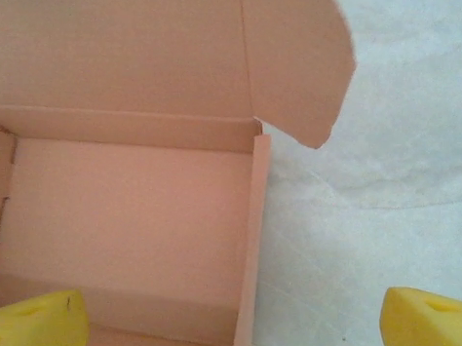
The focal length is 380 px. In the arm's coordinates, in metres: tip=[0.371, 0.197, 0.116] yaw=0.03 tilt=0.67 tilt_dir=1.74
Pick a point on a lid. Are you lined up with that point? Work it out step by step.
Lid: at (104, 18)
Where the gripper would land, going straight down: (249, 283)
Offset right in the picture ≈ -0.038 m
Offset up in the picture ≈ 0.083 m
Picture right, in the arm's axes = (cos(yaw), sin(yaw)) = (cos(0.03), sin(0.03)) = (1.000, 0.030)
Picture up, in the arm's axes = (-sin(yaw), cos(yaw)) = (-0.030, 1.000)
Move = offset right · picture right + offset up · picture up = -0.038 · (1.000, 0.030) + 0.083 · (-0.030, 1.000) = (-0.040, 0.082) m
Target = tip + move = (0.371, 0.197) + (-0.040, 0.082) = (0.331, 0.279) m
Distance to move = √((-0.040)² + 0.082²) = 0.091 m
Lined up (within 0.02 m)? 0.091 ≥ 0.02, so no
